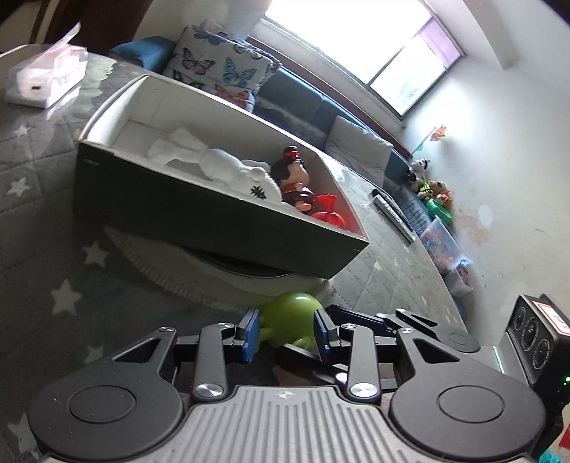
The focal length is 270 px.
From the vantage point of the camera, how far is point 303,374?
15.3 centimetres

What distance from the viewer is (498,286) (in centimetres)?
154.5

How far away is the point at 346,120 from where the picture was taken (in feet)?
6.061

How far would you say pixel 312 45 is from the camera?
2.024 meters

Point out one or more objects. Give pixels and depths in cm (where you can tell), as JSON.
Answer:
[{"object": "dark box", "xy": [199, 217], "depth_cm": 19.1}, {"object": "tissue pack", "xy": [42, 82]}, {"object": "green round toy", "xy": [290, 317], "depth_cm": 17.2}]

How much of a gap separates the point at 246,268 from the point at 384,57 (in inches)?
122.73

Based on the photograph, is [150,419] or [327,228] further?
[327,228]

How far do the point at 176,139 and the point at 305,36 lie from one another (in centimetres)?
264.8

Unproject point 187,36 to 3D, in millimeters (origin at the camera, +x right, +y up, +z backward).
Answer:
(-586, 1261, -1085)

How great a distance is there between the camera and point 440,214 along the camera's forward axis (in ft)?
6.506

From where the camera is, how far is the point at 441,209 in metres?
2.001

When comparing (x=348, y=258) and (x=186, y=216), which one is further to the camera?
(x=348, y=258)

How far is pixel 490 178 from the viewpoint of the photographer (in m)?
1.753

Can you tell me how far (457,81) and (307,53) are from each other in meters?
1.799

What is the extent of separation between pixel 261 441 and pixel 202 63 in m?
1.671

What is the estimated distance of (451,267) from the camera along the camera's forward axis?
1.709m

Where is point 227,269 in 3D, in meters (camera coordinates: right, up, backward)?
(-0.054, -0.016, -0.234)
